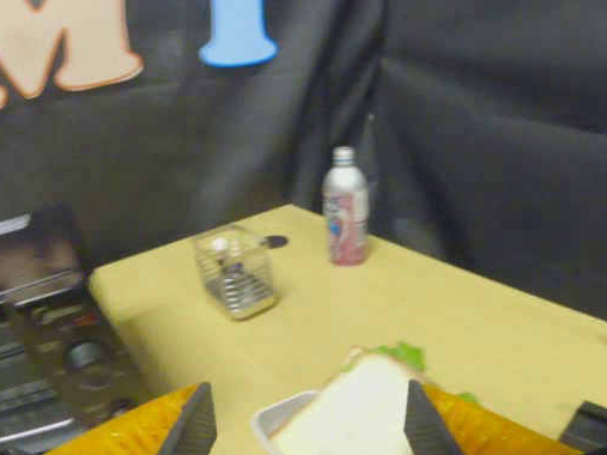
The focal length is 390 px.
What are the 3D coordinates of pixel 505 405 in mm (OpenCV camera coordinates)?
(187, 190, 295)

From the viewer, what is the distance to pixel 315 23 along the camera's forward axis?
2.475 ft

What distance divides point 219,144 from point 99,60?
303 millimetres

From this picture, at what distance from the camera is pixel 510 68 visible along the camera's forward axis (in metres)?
0.656

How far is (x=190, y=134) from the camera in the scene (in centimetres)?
69.8

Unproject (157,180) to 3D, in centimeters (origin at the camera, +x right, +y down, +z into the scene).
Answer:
(-27.0, -10.1, 68.8)

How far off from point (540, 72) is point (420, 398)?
0.762 meters

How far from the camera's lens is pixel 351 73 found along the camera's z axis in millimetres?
876

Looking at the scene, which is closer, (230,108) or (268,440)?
(268,440)

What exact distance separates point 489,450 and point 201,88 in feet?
2.425

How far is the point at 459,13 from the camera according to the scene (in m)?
0.691

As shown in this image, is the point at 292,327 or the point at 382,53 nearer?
the point at 292,327

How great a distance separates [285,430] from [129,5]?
2.383ft

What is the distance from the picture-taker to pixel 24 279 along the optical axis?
21.0 centimetres

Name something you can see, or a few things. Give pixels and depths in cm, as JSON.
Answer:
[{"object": "shallow white tray", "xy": [275, 417], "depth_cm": 26.9}, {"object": "sandwich", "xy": [347, 430], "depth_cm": 21.8}, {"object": "pale wooden table", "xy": [502, 329], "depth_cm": 41.1}]

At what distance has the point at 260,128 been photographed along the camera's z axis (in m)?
0.785

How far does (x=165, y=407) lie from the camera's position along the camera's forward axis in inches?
4.68

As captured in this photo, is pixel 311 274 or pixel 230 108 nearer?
pixel 311 274
